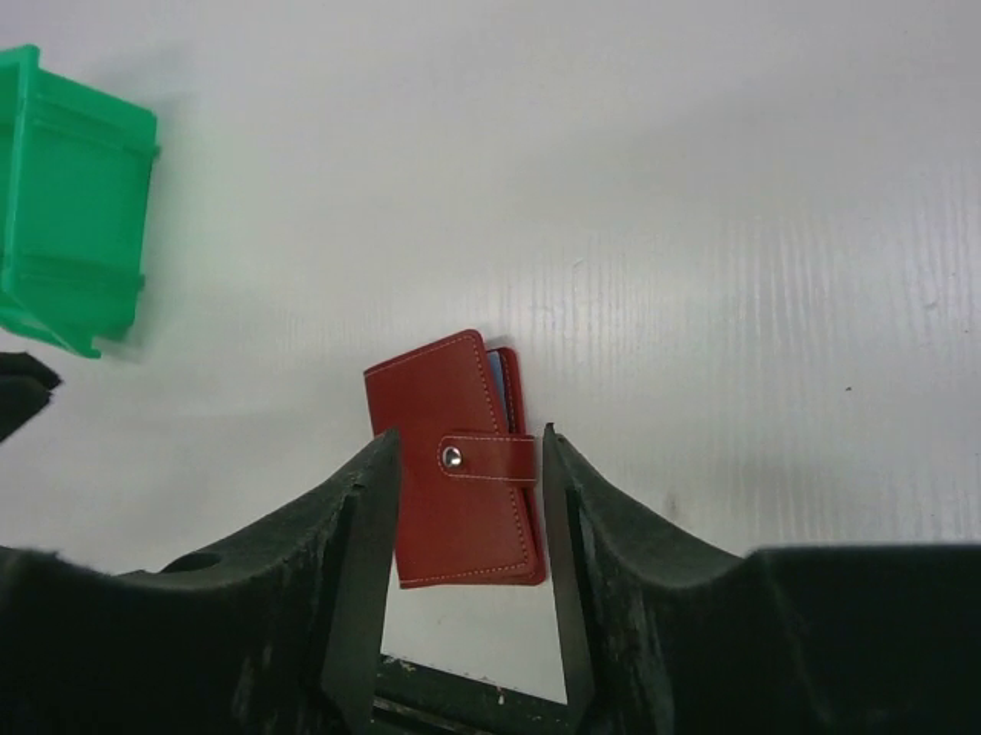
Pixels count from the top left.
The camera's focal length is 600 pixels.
How much does the wrist need to advance for the fingertips to be even with the red cover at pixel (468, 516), in inches? Leave out the unit.

1.4

How much lateral travel brings the tool tip in line with the red cover, in inches?

left by 0.2

